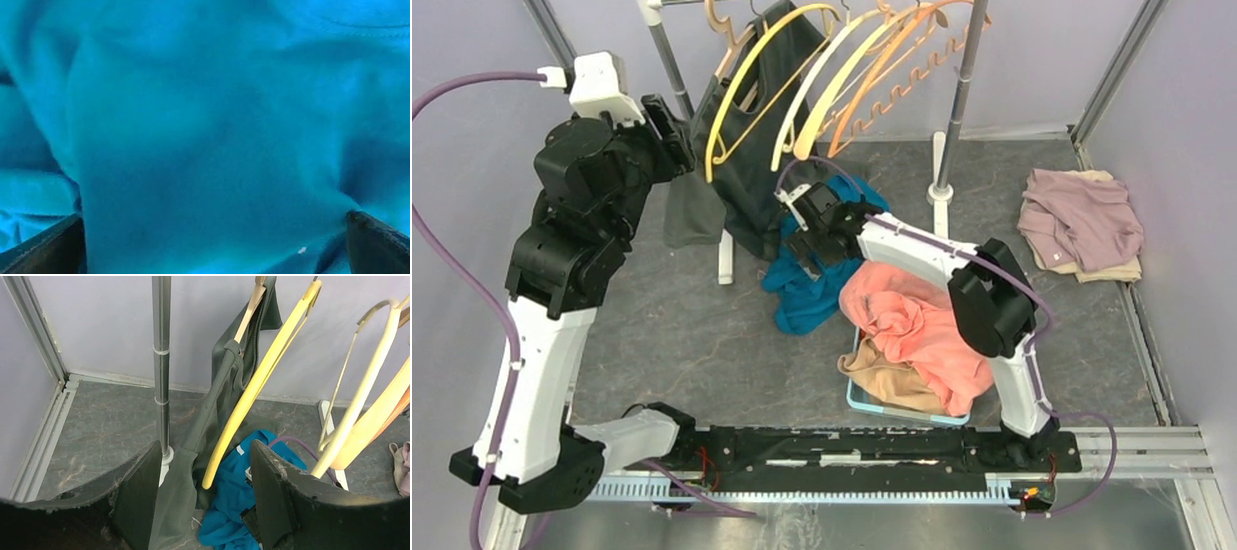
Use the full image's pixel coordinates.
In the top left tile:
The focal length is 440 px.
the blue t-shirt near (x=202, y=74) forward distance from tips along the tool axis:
0.027 metres
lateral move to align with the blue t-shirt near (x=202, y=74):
0.005 metres to the left
